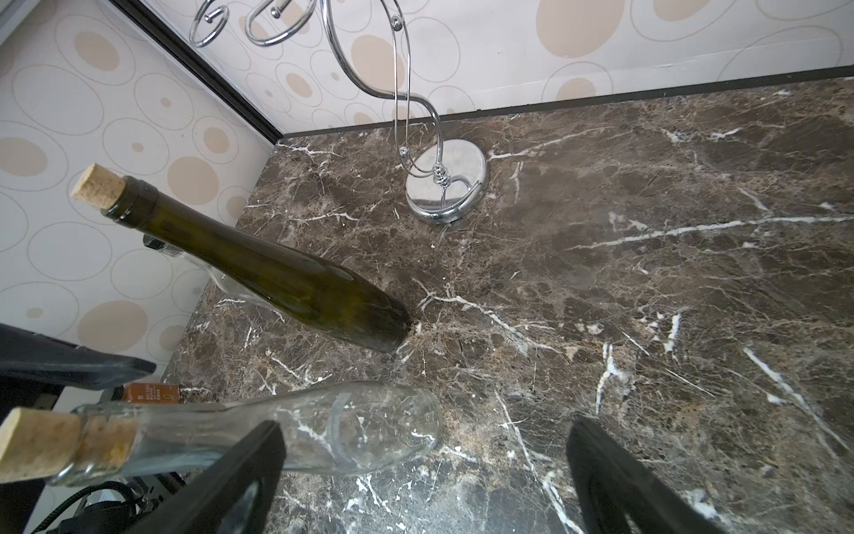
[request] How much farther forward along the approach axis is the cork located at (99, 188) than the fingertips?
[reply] Still 106 millimeters.
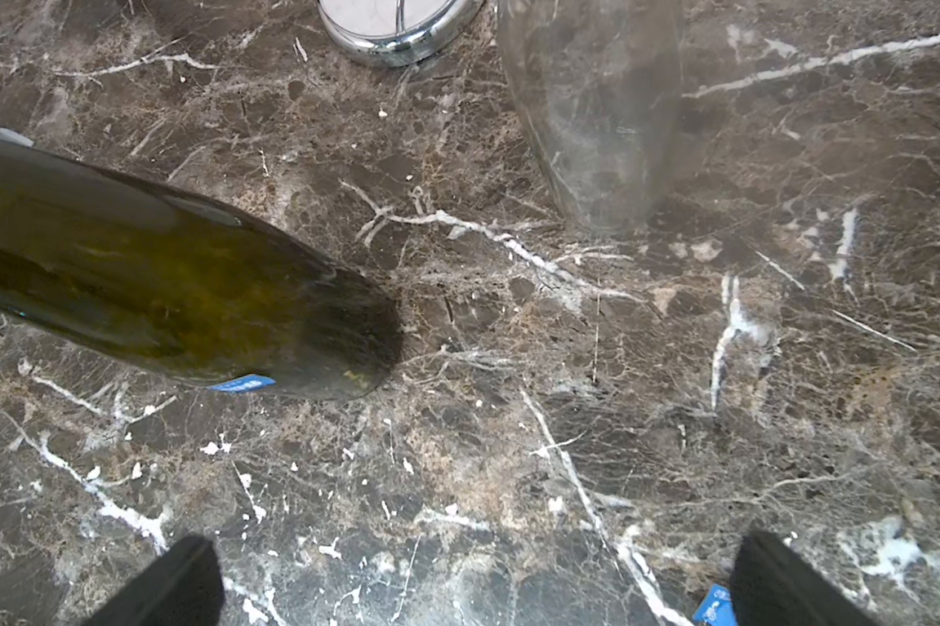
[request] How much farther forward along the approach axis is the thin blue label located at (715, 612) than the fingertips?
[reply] Still 106 millimeters.
